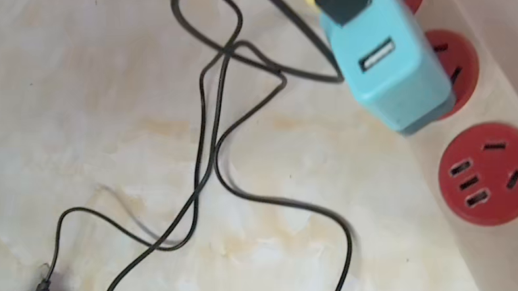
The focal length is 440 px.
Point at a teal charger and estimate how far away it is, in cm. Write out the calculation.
Pixel: (396, 77)
Edge pixels: (344, 77), (421, 32)
Size in the image = sqrt((421 - 344)^2 + (77 - 32)^2) = 89 px
Physical size: about 2.7 cm
Depth = focal length * physical size / size in the image = 440 * 2.7 / 89 = 13.3 cm
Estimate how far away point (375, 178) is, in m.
0.222
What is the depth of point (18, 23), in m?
0.395
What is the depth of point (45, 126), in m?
0.356
